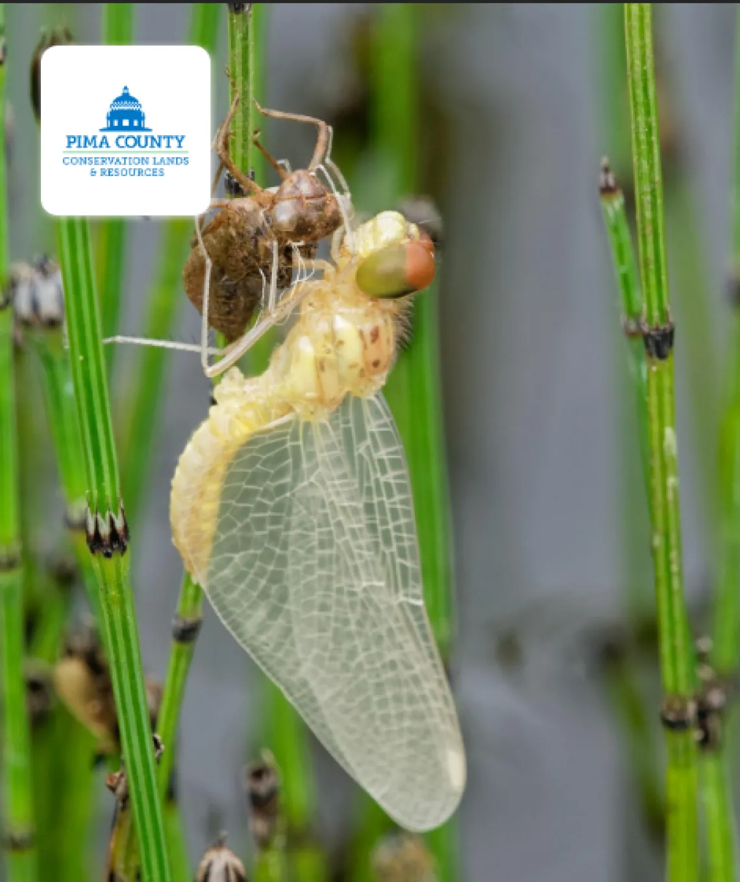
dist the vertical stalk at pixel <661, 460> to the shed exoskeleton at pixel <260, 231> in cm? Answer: 2.9 centimeters
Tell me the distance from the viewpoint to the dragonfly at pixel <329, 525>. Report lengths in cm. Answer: 12.3 centimeters
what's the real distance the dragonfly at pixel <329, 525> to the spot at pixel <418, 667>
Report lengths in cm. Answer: 1.2 centimeters
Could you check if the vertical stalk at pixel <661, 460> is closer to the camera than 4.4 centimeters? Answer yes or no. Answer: no
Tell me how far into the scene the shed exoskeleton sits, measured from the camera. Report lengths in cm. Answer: 10.5 centimeters
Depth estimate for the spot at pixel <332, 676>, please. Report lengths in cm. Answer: 12.4 centimeters
